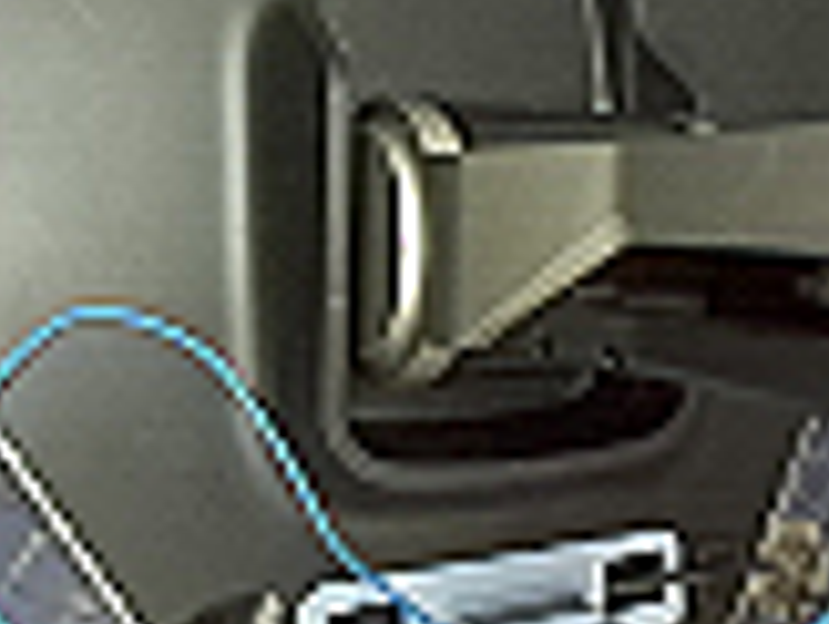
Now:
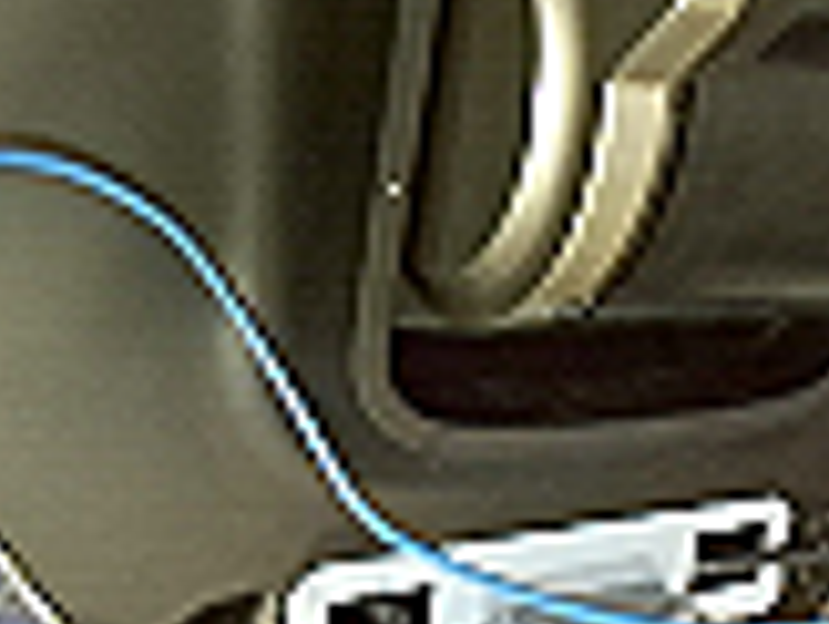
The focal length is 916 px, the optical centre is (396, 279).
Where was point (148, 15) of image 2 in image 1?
[179, 218]
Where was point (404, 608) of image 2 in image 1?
[385, 618]
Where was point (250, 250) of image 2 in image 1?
[249, 357]
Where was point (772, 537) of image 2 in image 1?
[668, 562]
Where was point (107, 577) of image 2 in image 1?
[168, 591]
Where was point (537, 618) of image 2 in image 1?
[480, 618]
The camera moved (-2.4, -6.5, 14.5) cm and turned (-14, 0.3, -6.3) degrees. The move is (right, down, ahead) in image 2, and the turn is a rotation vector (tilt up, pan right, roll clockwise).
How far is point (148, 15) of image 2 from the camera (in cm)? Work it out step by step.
Same point in image 1: (179, 218)
Lens distortion: small
Corrected for the turn = (179, 218) rotated by (14, -0.3, 6.3) degrees = (184, -41)
Shift in y = -41 - 15 = -56 px
Pixels from centre = -41 - 279 = -320 px
Depth = (focal length × move down - pixels from centre × move ahead) / shift = (916 × (-6.5) - (-320) × 14.5) / (-56) = (-5954 - (-4640)) / (-56) = -1314 / (-56) = 23.5 cm
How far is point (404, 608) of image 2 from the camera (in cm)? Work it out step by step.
Same point in image 1: (385, 618)
Lens distortion: small
Corrected for the turn = (385, 618) rotated by (14, -0.3, 6.3) degrees = (358, 377)
Shift in y = 377 - 608 = -231 px
Pixels from centre = 377 - 279 = 98 px
Depth = (focal length × move down - pixels from centre × move ahead) / shift = (916 × (-6.5) - 98 × 14.5) / (-231) = (-5954 - 1421) / (-231) = -7375 / (-231) = 31.9 cm
